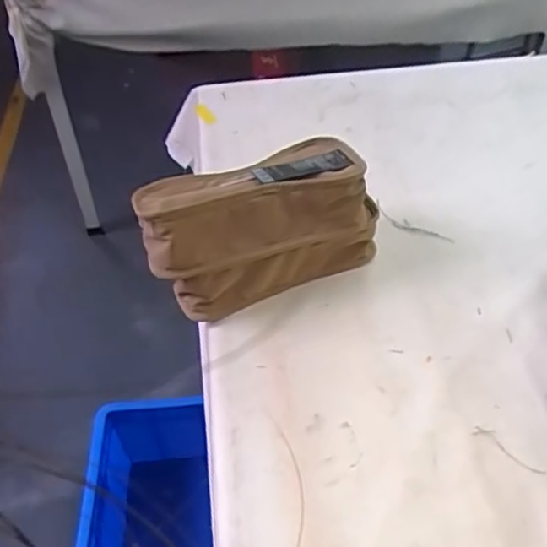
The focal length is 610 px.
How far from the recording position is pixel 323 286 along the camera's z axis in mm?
552

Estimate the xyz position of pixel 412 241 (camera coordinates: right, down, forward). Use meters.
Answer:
(0.134, -0.030, 0.587)

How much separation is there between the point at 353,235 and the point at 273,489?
229 mm

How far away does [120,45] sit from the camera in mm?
1437

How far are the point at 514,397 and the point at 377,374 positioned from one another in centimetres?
10.5

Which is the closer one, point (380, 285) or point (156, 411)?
point (380, 285)

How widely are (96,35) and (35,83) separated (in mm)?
199

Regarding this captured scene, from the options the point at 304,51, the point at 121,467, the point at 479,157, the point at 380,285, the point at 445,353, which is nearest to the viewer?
the point at 445,353

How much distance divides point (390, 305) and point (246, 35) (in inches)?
39.92

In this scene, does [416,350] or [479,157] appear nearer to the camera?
[416,350]

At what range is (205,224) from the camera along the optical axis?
0.481 m

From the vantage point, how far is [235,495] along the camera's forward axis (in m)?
0.408

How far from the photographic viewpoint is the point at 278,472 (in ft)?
1.385

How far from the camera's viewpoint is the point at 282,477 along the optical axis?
419mm

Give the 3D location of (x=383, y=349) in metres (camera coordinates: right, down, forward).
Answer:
(0.091, 0.063, 0.495)

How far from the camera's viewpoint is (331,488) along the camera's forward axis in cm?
41.2

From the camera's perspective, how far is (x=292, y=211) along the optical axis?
49.9cm

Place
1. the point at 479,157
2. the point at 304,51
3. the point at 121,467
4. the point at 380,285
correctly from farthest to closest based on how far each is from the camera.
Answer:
the point at 304,51 → the point at 121,467 → the point at 479,157 → the point at 380,285

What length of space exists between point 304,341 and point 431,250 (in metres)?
0.161

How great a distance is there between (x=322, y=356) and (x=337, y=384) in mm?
31

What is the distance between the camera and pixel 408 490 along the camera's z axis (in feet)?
1.341

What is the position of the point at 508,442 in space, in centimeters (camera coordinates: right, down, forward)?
(17.0, 12.3, 43.2)

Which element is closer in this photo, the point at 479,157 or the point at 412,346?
the point at 412,346
